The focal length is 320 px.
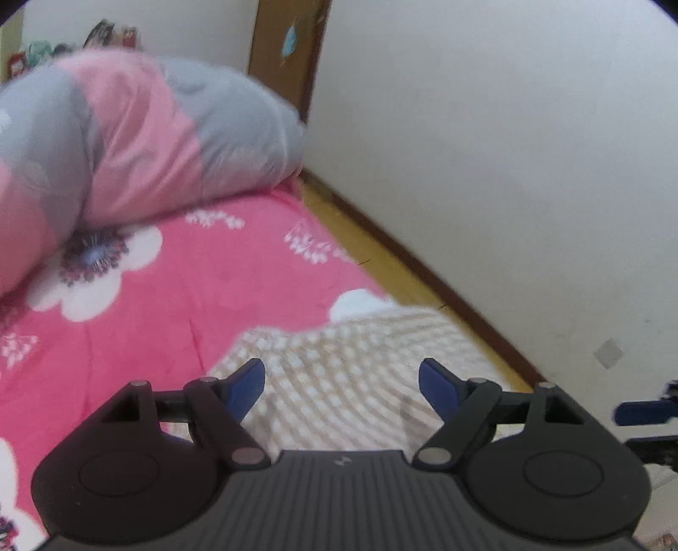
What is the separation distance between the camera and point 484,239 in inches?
37.98

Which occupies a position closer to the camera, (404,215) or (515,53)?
(515,53)

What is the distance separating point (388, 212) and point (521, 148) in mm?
573

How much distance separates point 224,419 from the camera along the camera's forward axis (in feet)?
0.26

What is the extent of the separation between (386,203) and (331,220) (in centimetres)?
30.8

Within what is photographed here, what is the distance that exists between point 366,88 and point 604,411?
4.764 feet

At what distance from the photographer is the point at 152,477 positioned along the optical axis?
0.05m

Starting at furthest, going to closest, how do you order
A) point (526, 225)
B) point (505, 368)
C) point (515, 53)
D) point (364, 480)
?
point (505, 368), point (526, 225), point (515, 53), point (364, 480)

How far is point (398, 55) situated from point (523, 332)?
102.3cm

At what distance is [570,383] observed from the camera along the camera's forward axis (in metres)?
0.92

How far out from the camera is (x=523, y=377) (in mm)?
1073

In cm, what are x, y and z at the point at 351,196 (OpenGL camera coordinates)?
(6.1, 41.1, -130.9)

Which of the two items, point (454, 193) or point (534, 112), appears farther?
point (454, 193)

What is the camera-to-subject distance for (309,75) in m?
1.14

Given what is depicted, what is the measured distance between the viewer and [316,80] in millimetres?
1122

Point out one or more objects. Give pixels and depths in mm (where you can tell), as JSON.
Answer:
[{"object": "checked knit garment", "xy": [360, 373]}, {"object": "white wall", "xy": [487, 148], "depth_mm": 808}]

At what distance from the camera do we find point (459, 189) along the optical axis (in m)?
0.94

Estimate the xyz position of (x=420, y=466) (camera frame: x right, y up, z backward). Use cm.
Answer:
(1.8, -3.6, -6.3)
